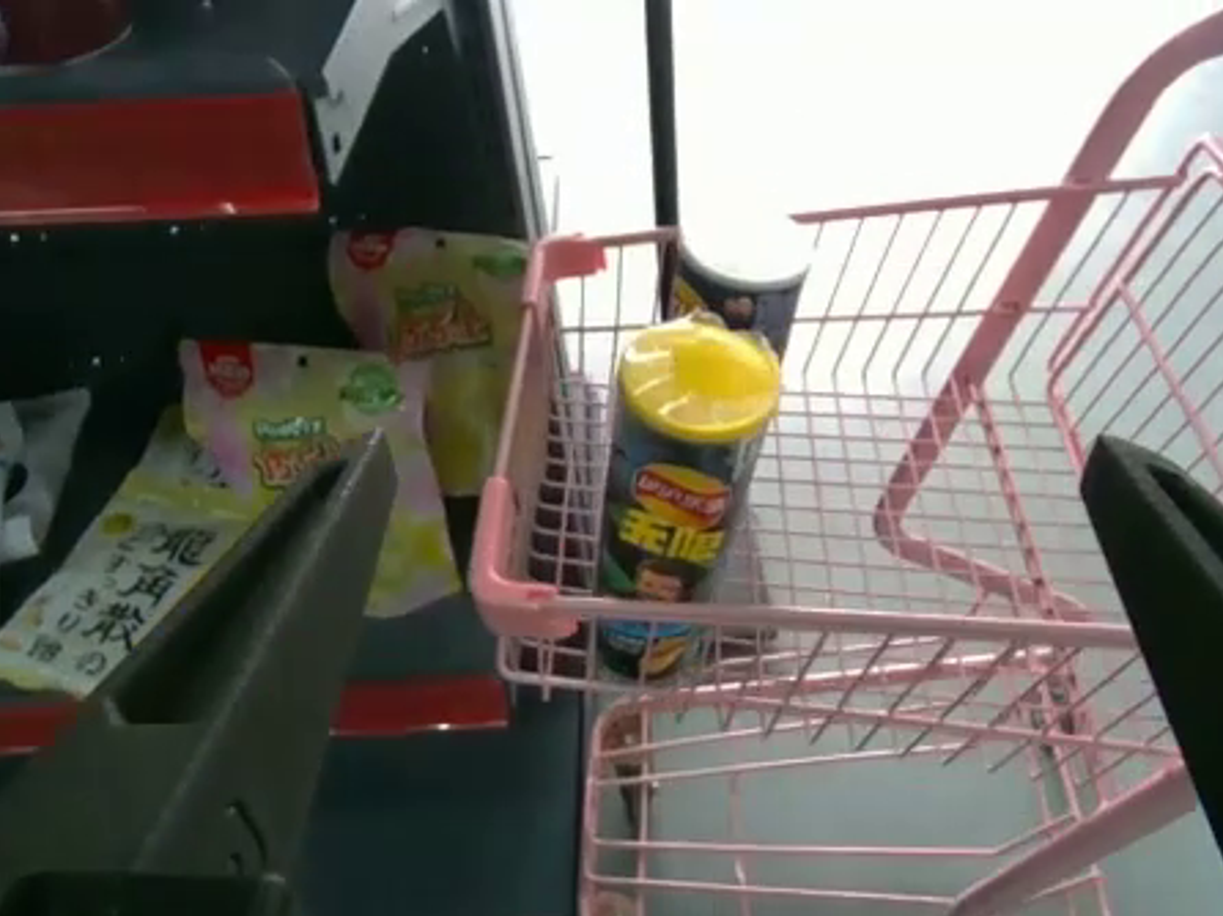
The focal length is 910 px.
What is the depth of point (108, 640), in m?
0.627
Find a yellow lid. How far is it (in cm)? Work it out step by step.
Position in the image: (697, 368)
Edge pixels: (619, 363), (776, 402)
Size in pixels = sqrt((776 - 619)**2 + (402 - 363)**2) = 162 px
Real size ~ 6.7 cm
Distance from the camera = focal length * real size / size in pixels = 910 * 6.7 / 162 = 37.6 cm
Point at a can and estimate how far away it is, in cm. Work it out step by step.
Position in the image: (739, 259)
Edge pixels: (670, 257), (798, 290)
Size in pixels = sqrt((798 - 670)**2 + (290 - 257)**2) = 132 px
Real size ~ 6.7 cm
Distance from the camera = focal length * real size / size in pixels = 910 * 6.7 / 132 = 46.2 cm
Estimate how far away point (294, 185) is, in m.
0.325
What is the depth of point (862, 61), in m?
2.464
